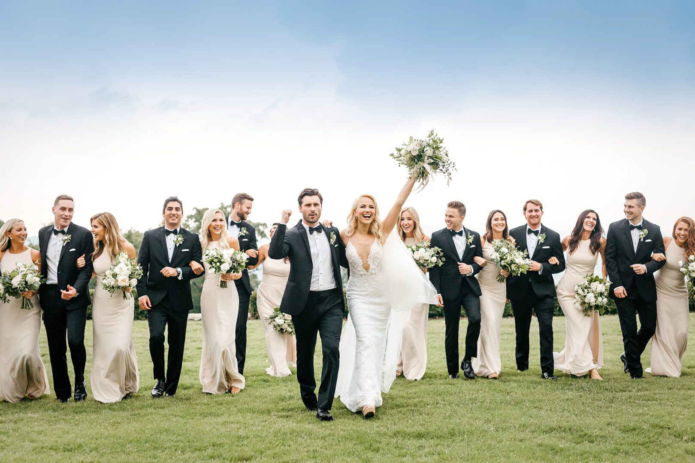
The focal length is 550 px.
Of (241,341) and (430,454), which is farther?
(241,341)

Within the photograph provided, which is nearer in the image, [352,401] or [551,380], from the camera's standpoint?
[352,401]

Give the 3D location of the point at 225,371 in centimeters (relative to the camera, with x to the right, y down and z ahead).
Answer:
(-189, 215, 852)

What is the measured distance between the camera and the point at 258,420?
662 cm

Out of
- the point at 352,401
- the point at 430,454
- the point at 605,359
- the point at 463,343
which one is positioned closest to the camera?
the point at 430,454

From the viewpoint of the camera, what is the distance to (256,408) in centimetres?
731

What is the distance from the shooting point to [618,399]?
7.49 metres

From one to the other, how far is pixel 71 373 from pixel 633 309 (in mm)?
10266

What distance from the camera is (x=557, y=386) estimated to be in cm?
846

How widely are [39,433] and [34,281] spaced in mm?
2464

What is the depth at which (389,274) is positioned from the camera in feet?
23.7

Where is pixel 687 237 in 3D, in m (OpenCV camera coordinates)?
(5.80, 0.11, 9.43)

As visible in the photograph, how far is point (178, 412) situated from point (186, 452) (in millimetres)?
1747

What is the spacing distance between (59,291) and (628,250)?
29.9 feet

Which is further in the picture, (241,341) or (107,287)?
(241,341)

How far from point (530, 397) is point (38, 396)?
7.17 meters

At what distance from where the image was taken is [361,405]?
22.5 ft

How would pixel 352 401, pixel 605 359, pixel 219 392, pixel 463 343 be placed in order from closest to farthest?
pixel 352 401, pixel 219 392, pixel 605 359, pixel 463 343

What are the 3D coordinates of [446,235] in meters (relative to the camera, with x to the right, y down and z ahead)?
(1.73, 0.07, 9.63)

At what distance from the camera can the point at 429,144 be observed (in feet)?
23.9

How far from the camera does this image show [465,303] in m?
9.59

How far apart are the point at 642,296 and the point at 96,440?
8.52m

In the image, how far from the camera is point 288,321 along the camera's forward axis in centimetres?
989
